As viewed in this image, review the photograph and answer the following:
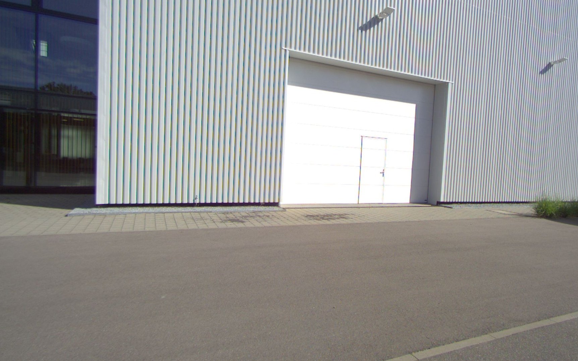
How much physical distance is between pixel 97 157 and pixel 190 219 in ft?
9.06

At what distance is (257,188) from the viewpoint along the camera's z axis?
9.36 meters

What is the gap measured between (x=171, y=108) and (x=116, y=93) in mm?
1230

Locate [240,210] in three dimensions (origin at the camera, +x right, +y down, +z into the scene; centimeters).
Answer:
(-124, 74, 847)

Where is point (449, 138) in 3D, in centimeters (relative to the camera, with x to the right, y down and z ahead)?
(600, -151, 1213)

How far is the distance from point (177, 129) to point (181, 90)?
0.95 metres

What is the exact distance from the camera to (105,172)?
7.85m

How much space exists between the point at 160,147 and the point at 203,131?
43.9 inches

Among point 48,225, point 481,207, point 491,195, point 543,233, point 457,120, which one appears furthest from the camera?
point 491,195

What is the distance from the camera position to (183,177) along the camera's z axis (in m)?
8.53

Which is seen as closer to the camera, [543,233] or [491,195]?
[543,233]

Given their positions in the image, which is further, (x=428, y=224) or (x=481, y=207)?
(x=481, y=207)

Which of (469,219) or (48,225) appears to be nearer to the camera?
(48,225)

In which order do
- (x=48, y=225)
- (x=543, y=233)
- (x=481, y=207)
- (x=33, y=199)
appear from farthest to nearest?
(x=481, y=207) > (x=33, y=199) > (x=543, y=233) > (x=48, y=225)

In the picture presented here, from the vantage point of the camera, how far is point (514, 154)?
13705 millimetres

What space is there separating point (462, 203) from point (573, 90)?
887 centimetres

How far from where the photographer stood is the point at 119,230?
5.92 m

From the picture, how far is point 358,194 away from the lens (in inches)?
454

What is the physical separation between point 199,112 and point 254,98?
59.2 inches

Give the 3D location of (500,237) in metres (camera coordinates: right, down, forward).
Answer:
(4.66, 1.21, 7.16)

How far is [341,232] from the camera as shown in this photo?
692cm

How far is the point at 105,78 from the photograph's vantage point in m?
7.76

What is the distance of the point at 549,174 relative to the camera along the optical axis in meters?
14.8
